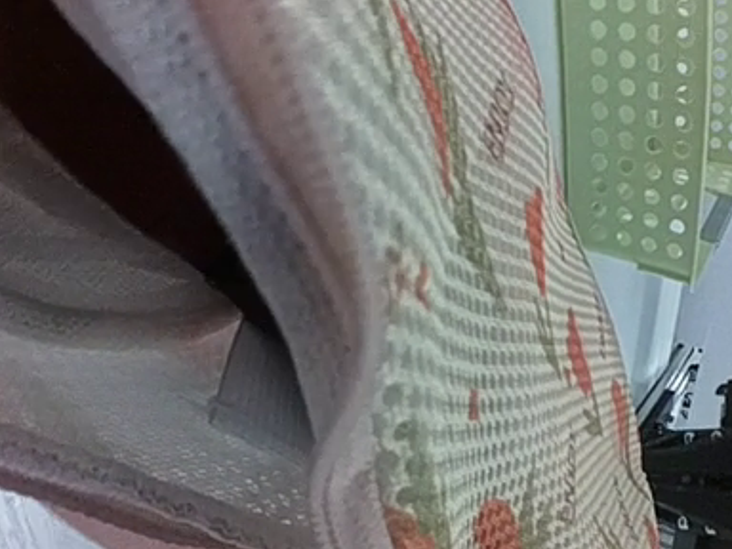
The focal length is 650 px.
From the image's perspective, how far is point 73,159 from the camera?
0.130m

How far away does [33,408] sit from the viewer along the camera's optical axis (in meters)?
0.126

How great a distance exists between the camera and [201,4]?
0.236 feet

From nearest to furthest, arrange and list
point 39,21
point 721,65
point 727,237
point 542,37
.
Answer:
point 39,21, point 542,37, point 721,65, point 727,237

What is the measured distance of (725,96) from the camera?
1.445ft

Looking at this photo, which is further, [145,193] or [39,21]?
[145,193]

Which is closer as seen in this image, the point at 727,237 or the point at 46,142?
the point at 46,142

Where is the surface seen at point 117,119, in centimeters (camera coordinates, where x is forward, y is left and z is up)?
(13.1, 5.4, 3.3)

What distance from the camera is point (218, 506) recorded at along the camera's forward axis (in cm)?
12.8

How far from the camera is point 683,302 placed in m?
0.756

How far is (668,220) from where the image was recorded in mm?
323

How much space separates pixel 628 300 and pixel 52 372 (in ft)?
1.595

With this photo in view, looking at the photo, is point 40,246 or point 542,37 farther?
point 542,37

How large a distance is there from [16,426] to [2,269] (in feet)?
0.109

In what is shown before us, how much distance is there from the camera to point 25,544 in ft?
0.477

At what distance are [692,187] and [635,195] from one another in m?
0.034

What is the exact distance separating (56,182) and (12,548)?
0.093m

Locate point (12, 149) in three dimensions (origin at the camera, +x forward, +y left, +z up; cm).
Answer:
(12.3, 7.5, 2.6)

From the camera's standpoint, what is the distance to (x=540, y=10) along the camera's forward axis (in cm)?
29.5

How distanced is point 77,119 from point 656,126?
0.911ft

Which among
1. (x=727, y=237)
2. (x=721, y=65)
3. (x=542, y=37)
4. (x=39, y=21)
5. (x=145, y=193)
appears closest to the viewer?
(x=39, y=21)

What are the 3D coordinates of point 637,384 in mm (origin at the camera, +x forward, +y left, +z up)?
(626, -278, -114)

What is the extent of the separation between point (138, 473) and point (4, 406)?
0.032 metres
